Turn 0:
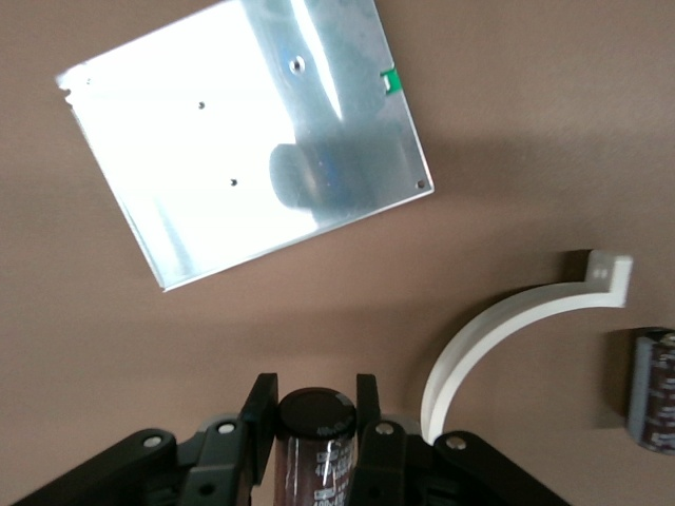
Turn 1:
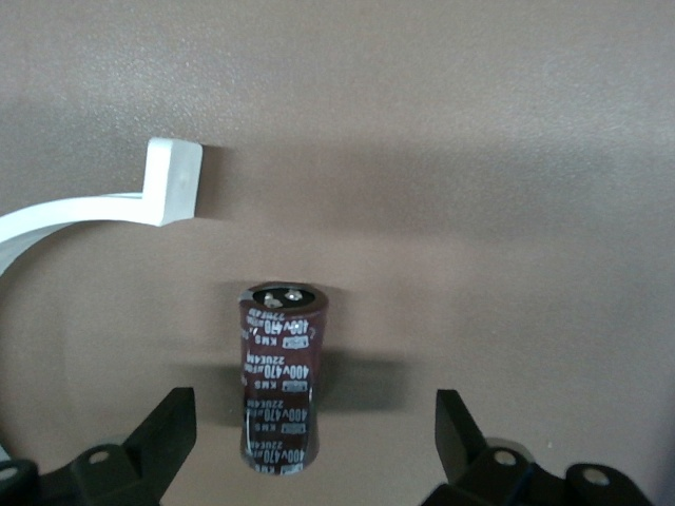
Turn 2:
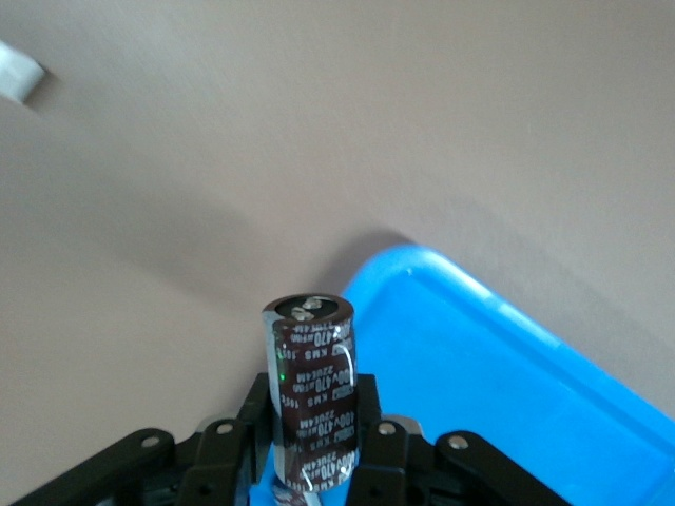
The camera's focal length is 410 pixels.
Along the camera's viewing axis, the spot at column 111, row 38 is 23.3 centimetres out.
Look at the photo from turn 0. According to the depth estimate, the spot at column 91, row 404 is 24.3 centimetres from the camera.
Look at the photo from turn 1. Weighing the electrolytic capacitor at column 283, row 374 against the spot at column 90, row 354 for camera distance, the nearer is the electrolytic capacitor at column 283, row 374.
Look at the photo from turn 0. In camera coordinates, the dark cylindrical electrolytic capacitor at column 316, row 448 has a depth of 13.0 centimetres.
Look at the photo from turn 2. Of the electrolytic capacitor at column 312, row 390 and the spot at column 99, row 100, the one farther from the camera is the spot at column 99, row 100.
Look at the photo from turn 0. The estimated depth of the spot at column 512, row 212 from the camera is 21.4 centimetres.
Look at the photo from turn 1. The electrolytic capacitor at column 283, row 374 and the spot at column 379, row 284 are 4.8 centimetres apart.
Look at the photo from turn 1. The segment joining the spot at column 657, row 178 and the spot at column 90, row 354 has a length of 22.0 centimetres.
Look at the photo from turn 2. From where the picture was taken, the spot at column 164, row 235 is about 25.8 centimetres away.
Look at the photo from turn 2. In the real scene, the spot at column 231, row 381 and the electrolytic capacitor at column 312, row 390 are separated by 17.3 centimetres, point to point.
